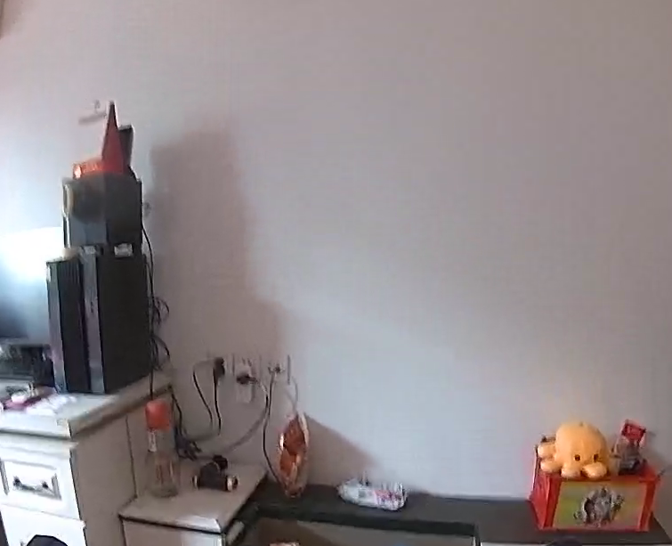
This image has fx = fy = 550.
Q1. What is the depth value of the red box at <595, 500>? [m]
A1. 1.22

Q2. Estimate the camera's range to the orange plush at <577, 448>. [m]
A2. 1.25

Q3. Depth estimate for point <345, 172>, please. [m]
A3. 1.55

Q4. How far away does the low dark cabinet at <490, 513> sit from the point where this was shot? [m]
A4. 1.36

Q5. If I'm looking through this camera, how far away is point <387, 185>? [m]
A5. 1.53

Q6. Not the pixel distance, the real one: how far is the orange plush at <577, 448> from the low dark cabinet at <490, 513>? [m]
A6. 0.31

Q7. distance from camera to point <345, 406>? [m]
A7. 1.55

